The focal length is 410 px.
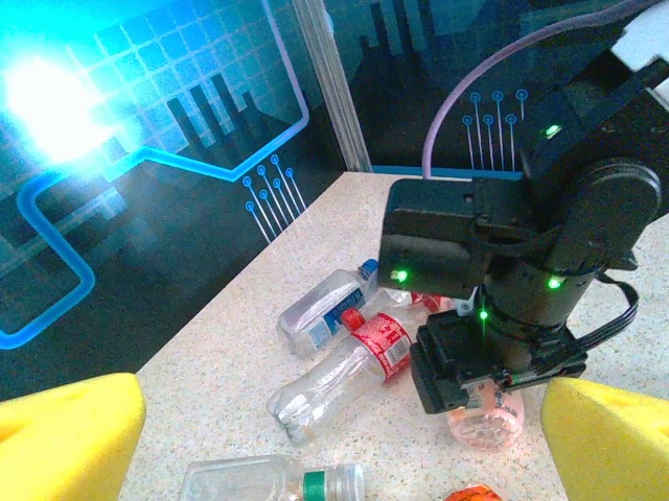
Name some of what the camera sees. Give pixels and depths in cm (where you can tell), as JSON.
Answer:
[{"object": "green band", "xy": [315, 486]}, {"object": "red-labelled bottle", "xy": [345, 372], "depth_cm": 42.5}]

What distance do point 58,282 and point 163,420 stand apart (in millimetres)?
218

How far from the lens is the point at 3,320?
1.538ft

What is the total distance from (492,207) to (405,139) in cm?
61.2

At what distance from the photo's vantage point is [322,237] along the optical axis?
28.36 inches

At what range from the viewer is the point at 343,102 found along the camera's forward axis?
31.68 inches

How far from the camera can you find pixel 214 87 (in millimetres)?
626

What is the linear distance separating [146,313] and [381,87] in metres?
0.560

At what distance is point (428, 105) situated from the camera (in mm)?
724

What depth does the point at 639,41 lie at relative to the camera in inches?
6.91

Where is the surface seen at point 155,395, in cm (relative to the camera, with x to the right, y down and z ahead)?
(-24.4, 19.8, 55.0)

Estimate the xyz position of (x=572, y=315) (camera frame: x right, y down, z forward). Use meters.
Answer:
(0.261, 0.072, 0.443)

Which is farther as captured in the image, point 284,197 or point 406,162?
point 406,162

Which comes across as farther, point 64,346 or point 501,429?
point 64,346

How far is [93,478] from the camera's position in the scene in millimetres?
77

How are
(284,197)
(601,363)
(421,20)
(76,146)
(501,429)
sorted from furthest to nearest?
(284,197) > (421,20) > (76,146) > (601,363) > (501,429)

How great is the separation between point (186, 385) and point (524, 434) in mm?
413

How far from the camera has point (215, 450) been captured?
45.4 cm
